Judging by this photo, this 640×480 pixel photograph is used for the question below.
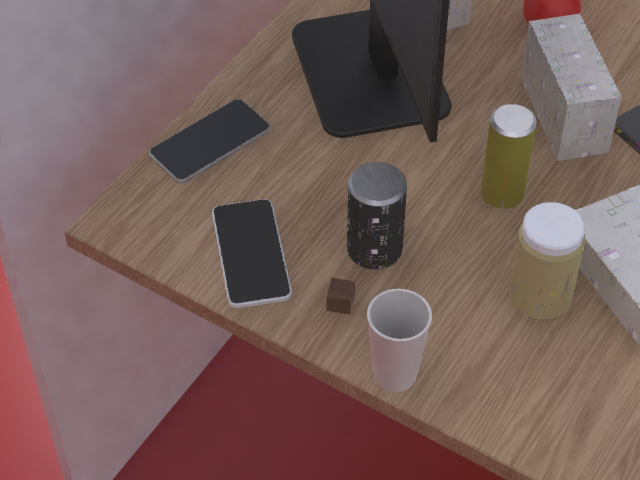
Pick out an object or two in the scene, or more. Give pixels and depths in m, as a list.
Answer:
- phone (251,253): 1.642 m
- can (376,215): 1.556 m

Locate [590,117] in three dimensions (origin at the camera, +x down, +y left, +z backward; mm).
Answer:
(-148, -328, -1694)

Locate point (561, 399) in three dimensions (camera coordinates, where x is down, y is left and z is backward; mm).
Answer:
(174, -263, -1522)

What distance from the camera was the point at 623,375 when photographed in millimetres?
1542

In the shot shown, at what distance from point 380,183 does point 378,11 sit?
0.26 m

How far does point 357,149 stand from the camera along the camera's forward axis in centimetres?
175.8

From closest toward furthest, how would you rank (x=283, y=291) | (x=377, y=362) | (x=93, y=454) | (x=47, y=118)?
(x=377, y=362), (x=283, y=291), (x=47, y=118), (x=93, y=454)

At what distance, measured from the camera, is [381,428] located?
2.42 meters

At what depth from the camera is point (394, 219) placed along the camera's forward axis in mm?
1570

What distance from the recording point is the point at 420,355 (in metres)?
1.49

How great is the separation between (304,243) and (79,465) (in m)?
0.76

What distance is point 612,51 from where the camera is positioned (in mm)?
1871

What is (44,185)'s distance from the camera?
1781mm

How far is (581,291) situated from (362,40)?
482 mm

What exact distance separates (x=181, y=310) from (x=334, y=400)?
1.109 feet

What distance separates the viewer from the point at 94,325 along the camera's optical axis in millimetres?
2063

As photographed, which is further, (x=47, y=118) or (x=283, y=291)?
(x=47, y=118)

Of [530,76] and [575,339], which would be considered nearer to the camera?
[575,339]
